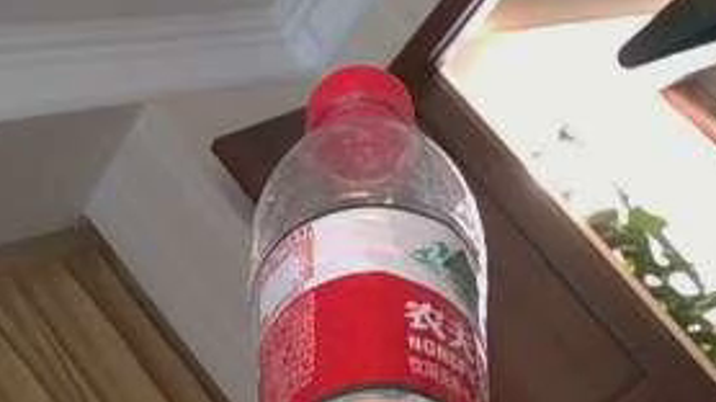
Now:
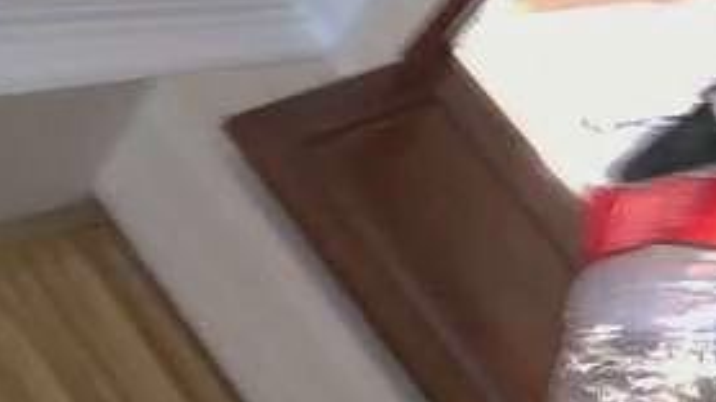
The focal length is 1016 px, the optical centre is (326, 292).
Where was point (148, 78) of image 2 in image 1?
[135, 103]
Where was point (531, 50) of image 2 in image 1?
[514, 68]
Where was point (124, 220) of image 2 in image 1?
[118, 244]
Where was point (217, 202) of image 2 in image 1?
[210, 223]
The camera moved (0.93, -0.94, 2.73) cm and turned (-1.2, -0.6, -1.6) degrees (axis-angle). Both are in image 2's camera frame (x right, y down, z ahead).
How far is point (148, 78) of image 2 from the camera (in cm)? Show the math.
Same point in image 1: (135, 103)
Lens distortion: small
Without the rotation = (135, 103) rotated by (1.2, 0.6, 1.6) degrees = (151, 76)
Parallax in x = 151 − 148 = 3 px, too small to triangulate
Depth by eye ≈ 255.0 cm
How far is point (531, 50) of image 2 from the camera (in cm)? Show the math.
Same point in image 1: (514, 68)
Lens distortion: small
Without the rotation = (514, 68) rotated by (1.2, 0.6, 1.6) degrees = (532, 51)
Parallax in x = 532 − 531 = 1 px, too small to triangulate
Depth by eye ≈ 281.6 cm
